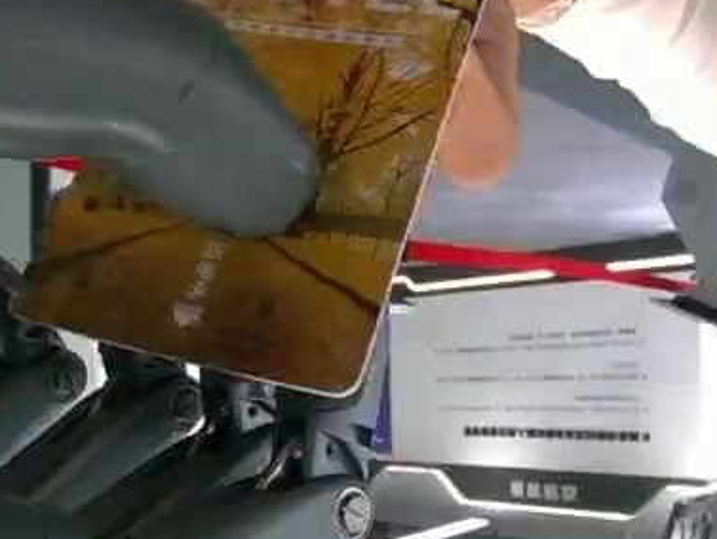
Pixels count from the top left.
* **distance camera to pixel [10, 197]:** 382 cm.
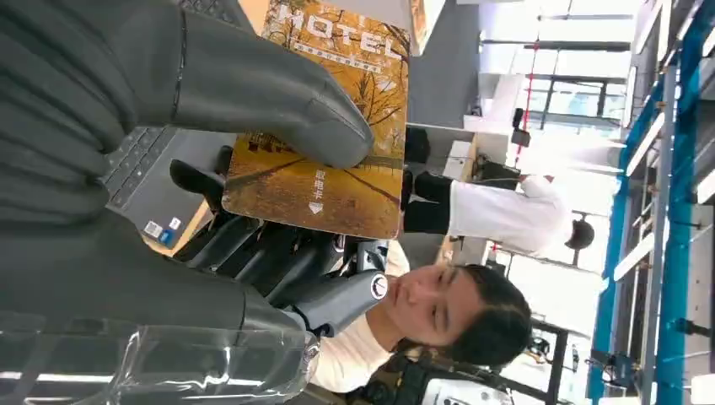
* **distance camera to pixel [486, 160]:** 295 cm.
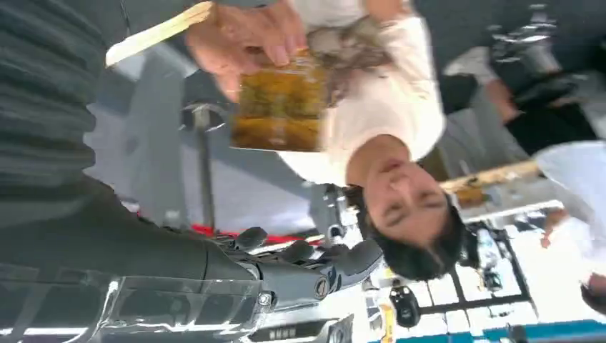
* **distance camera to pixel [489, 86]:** 211 cm.
